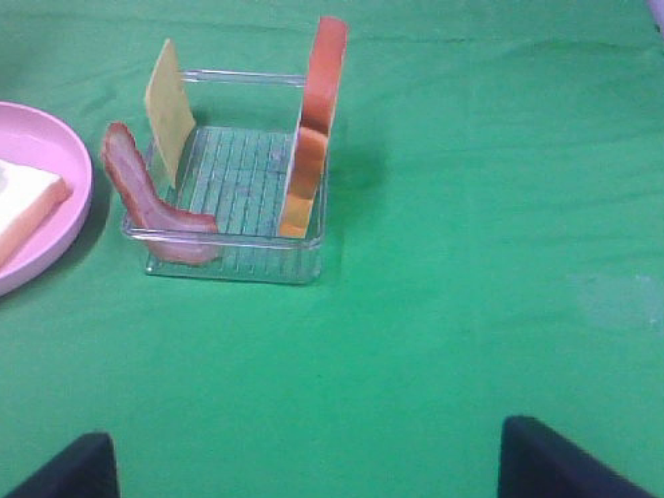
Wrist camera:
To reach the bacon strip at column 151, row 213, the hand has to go left.
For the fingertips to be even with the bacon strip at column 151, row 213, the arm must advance 34.6 cm.
